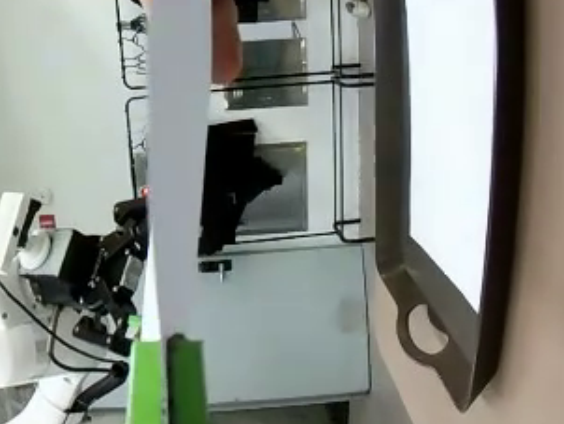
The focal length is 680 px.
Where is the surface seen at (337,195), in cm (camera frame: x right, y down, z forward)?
(43.3, -12.8, 526.2)

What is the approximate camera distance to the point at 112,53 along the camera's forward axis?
4448 mm

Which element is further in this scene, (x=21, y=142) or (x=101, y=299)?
(x=21, y=142)

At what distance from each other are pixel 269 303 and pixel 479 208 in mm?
4884

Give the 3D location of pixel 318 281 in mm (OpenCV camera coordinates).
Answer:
(297, 548, 5364)

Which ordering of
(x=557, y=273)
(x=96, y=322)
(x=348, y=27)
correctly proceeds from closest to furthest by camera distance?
1. (x=557, y=273)
2. (x=96, y=322)
3. (x=348, y=27)

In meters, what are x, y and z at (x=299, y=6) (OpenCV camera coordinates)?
(0.153, -1.447, 4.645)

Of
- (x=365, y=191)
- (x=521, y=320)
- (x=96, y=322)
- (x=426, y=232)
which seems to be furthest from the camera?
(x=365, y=191)

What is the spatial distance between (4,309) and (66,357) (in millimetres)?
103

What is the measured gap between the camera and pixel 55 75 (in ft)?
14.646

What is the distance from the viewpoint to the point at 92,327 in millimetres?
595

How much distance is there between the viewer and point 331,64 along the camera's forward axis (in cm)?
484.6

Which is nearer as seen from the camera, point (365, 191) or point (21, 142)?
point (21, 142)

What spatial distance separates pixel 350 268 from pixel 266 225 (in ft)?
2.483

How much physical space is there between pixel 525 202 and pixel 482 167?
0.067 meters

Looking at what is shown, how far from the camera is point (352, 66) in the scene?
4859mm

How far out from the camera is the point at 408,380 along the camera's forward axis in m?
0.768

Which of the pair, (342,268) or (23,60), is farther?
(342,268)

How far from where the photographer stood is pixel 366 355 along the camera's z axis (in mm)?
5454

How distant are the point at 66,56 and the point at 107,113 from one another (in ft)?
1.617

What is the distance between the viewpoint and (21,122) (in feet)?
14.919

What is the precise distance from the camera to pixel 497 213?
455 mm

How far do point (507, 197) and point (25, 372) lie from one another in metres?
0.527
